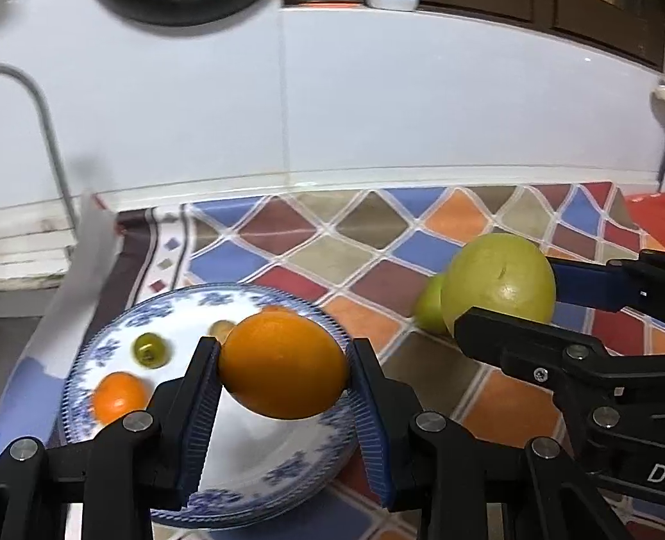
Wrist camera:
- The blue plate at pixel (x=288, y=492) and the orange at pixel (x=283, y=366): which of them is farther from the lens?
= blue plate
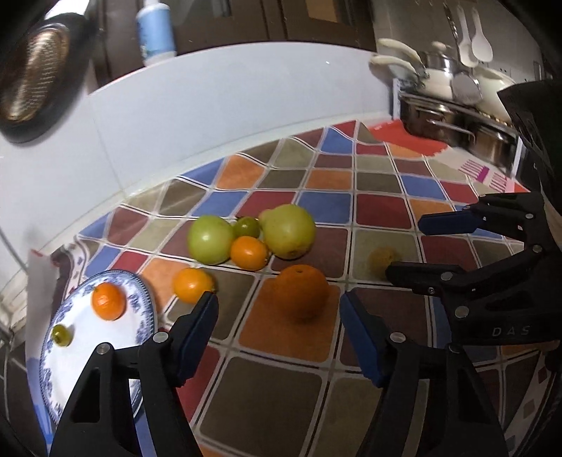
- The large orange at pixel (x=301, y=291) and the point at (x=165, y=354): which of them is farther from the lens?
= large orange at pixel (x=301, y=291)
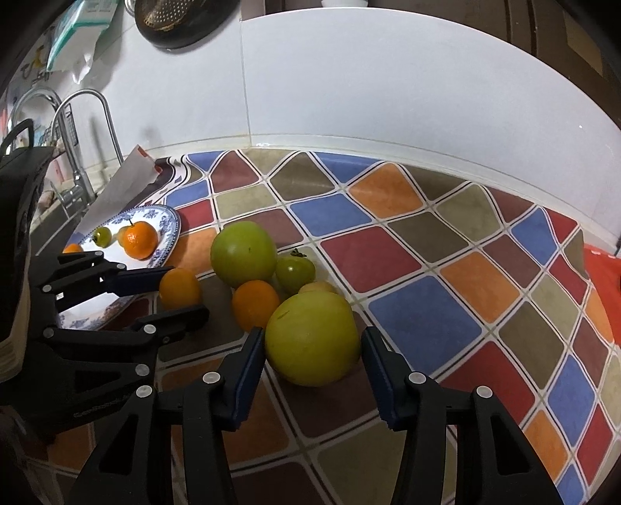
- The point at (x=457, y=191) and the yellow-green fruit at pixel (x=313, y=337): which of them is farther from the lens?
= point at (x=457, y=191)
